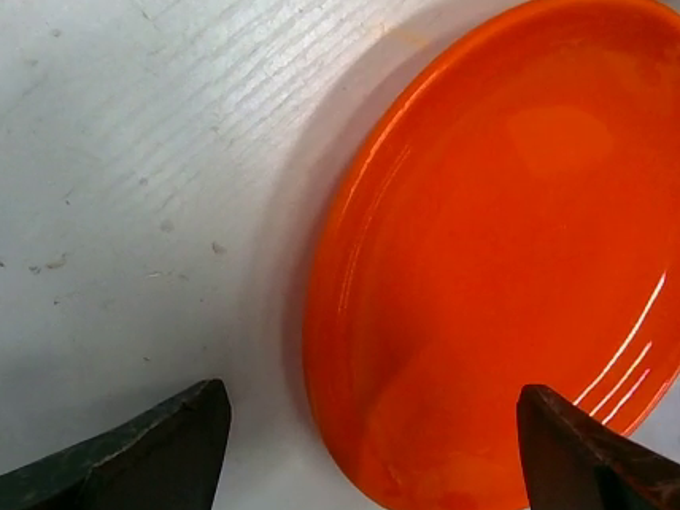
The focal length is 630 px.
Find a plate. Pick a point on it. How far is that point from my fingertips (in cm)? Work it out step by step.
Where the fingertips would meet: pixel (369, 397), depth: about 14.9 cm
Plate: pixel (533, 221), depth: about 17.5 cm
Forward = object depth - fingertip depth = 17.5 - 14.9 = 2.6 cm
Right of the fingertips: about 4.5 cm
Down from the fingertips: about -4.6 cm
Total distance = sqrt(forward^2 + right^2 + down^2) = sqrt(2.6^2 + 4.5^2 + (-4.6)^2) = 6.9 cm
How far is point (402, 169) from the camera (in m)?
0.142
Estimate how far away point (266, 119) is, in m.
0.130
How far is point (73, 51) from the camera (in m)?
0.108
